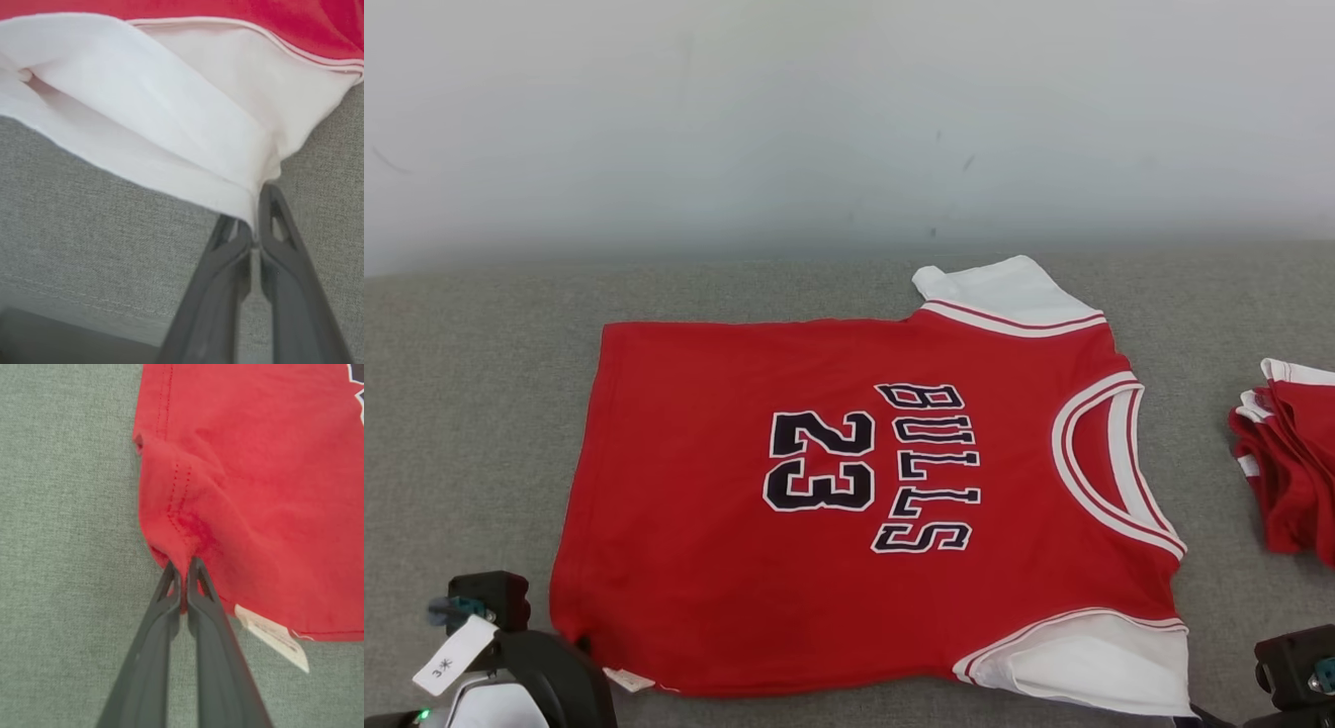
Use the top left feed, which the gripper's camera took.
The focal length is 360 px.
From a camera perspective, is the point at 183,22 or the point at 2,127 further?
the point at 2,127

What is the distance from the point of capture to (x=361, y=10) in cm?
13.8

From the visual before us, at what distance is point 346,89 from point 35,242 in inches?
6.83

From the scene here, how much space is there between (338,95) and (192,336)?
0.389 ft

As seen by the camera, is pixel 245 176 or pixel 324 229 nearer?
pixel 245 176

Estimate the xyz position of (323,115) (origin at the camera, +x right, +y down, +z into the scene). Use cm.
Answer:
(5.8, -2.7, 13.9)

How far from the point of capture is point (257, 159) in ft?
0.34

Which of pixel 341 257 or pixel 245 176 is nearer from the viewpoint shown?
pixel 245 176

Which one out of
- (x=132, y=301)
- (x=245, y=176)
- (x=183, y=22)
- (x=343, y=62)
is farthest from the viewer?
(x=132, y=301)

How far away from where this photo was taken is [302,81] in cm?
14.1

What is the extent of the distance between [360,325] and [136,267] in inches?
4.35

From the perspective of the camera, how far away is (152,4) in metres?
0.18

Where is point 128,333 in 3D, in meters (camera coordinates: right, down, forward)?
(-0.026, 0.078, 0.199)

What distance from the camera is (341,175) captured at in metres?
0.15

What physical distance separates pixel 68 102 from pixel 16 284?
0.13 meters

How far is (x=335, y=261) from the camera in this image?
15.3 centimetres

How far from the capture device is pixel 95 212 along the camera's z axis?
0.19m

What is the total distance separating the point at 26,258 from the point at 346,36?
0.641ft

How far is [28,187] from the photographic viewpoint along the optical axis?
20.3 cm

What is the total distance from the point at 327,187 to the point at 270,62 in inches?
2.40

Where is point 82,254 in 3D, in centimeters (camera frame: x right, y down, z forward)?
(-4.9, 3.6, 19.8)

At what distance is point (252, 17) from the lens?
6.15 inches

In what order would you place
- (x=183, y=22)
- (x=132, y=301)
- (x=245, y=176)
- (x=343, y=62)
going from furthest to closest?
(x=132, y=301)
(x=183, y=22)
(x=343, y=62)
(x=245, y=176)
